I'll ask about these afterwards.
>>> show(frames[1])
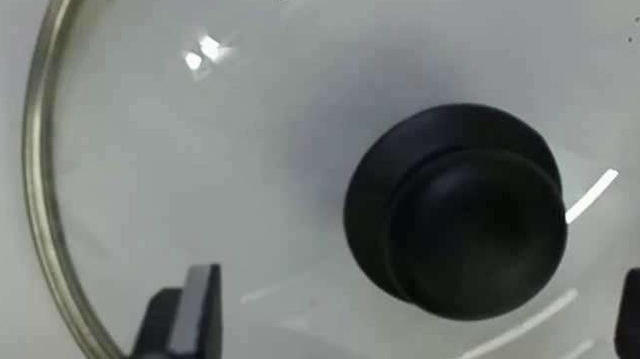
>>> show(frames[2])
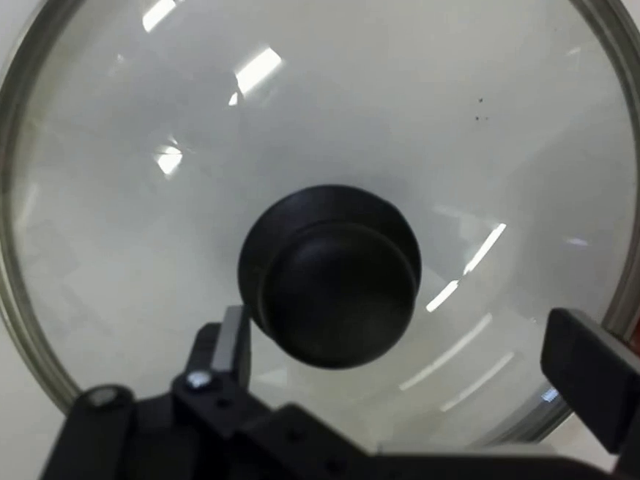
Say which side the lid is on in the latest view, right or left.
left

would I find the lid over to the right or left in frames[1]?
right

